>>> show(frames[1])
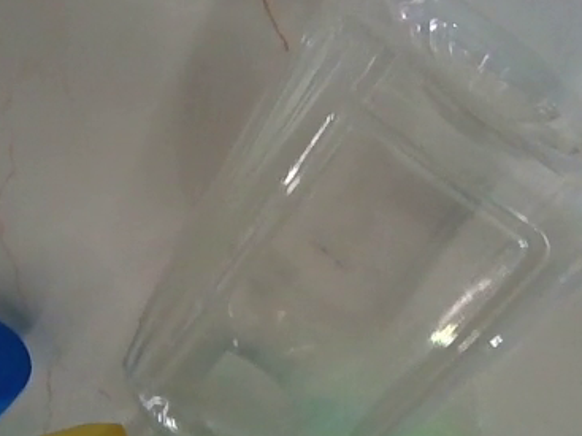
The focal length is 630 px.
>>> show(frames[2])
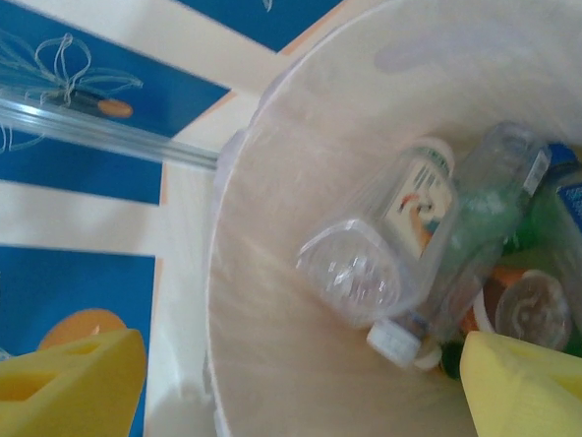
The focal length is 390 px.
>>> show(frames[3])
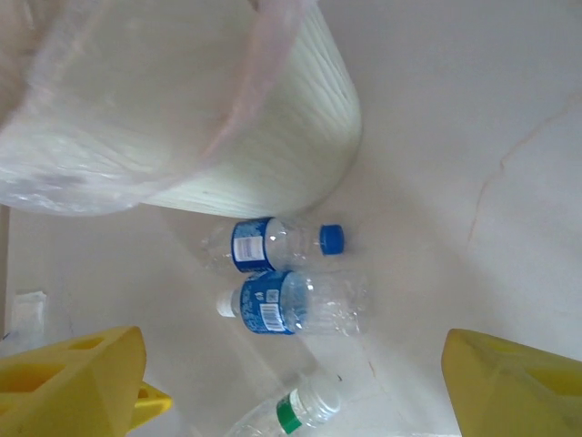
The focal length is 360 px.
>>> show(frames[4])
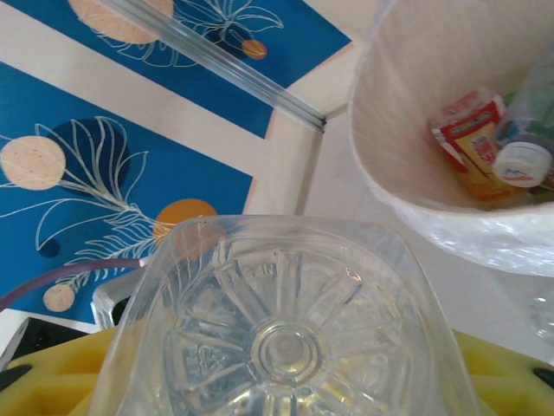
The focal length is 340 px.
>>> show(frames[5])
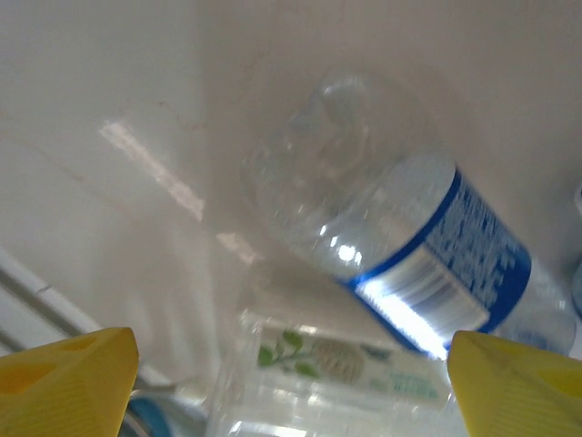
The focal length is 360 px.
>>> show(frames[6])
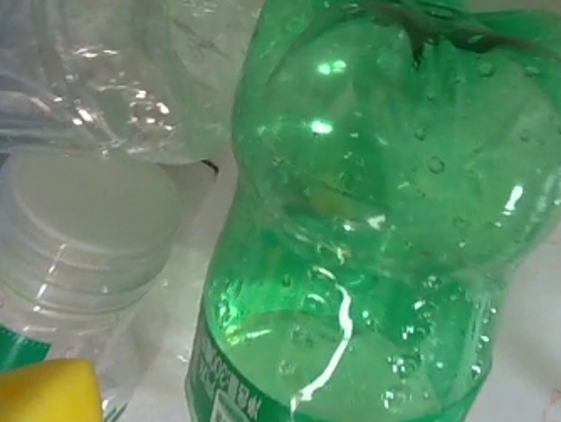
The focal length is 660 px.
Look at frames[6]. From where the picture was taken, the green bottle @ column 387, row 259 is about 10.3 cm away.
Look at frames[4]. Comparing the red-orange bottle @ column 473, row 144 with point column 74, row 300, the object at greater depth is point column 74, row 300.
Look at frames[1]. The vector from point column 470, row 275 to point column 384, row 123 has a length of 4.5 cm.
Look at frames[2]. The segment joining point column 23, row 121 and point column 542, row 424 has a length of 83.1 cm.
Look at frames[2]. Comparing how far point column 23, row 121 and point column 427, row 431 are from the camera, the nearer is point column 427, row 431.
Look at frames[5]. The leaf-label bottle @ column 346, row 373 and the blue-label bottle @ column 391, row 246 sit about 6.5 cm from each other.
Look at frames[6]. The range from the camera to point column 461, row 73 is 9.3 cm.
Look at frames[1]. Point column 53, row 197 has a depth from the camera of 18.0 cm.
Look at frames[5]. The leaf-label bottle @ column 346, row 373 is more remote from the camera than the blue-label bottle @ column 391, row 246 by 3.9 cm.
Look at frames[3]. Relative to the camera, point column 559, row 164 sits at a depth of 30.2 cm.
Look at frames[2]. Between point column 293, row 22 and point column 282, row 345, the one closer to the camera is point column 282, row 345.
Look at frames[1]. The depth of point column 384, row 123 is 14.6 cm.
